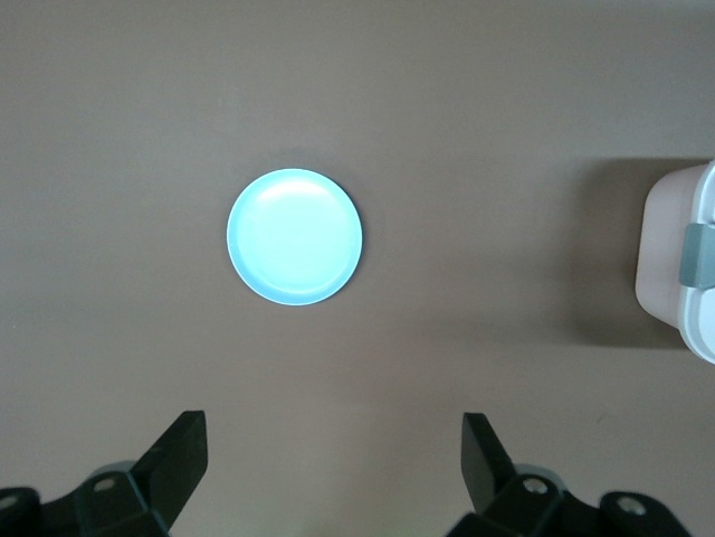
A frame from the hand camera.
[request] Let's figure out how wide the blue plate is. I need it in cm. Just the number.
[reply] 18.9
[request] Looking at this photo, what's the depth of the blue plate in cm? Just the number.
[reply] 60.2
